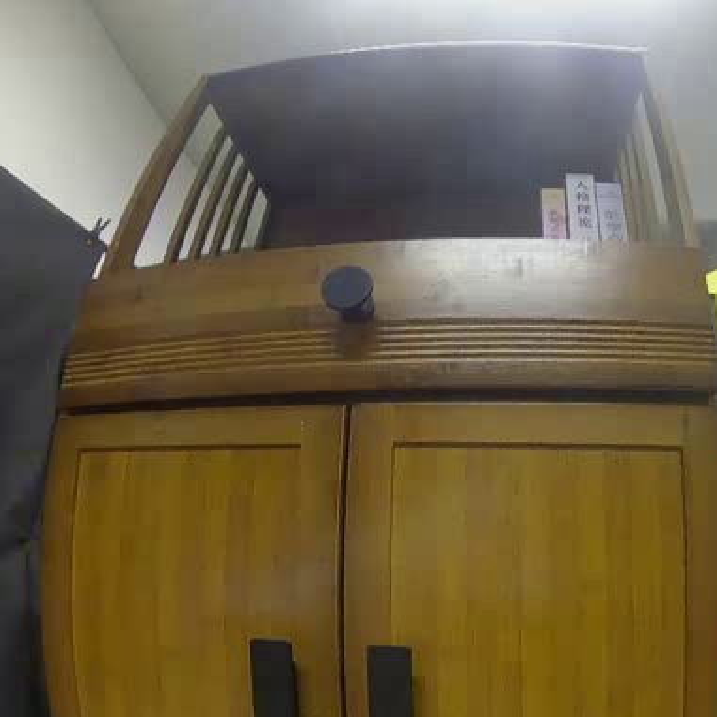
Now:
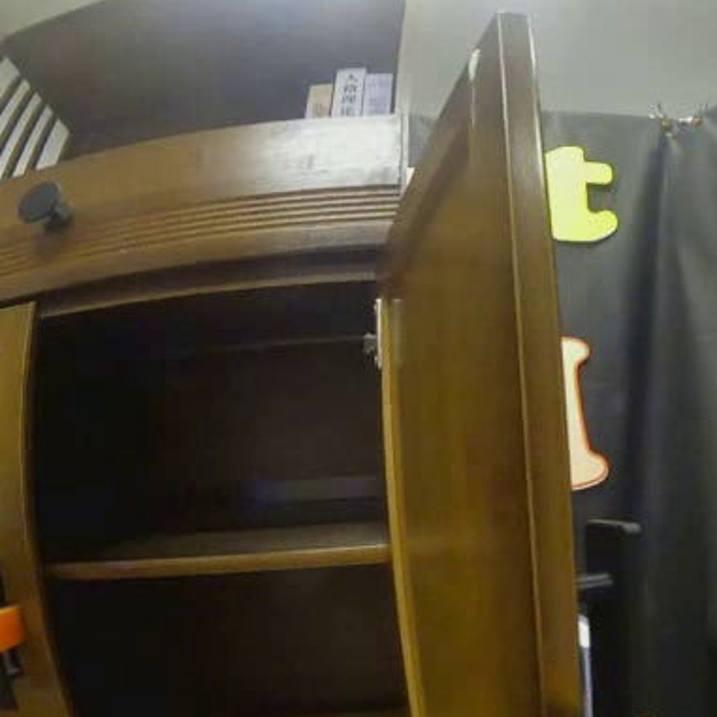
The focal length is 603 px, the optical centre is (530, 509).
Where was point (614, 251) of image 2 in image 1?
out of view
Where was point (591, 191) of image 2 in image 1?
out of view
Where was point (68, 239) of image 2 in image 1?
[371, 336]
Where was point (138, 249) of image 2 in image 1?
[462, 360]
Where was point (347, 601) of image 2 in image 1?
hidden
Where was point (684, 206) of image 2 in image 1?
out of view
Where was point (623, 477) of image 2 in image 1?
out of view
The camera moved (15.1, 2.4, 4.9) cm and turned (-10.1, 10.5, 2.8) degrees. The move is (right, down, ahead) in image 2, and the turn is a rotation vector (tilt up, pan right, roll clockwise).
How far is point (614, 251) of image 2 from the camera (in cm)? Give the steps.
Same point in image 1: out of view, so can't triangulate
Depth by eye: about 115.8 cm
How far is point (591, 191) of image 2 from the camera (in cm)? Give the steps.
Same point in image 1: out of view, so can't triangulate
Depth by eye: about 114.9 cm
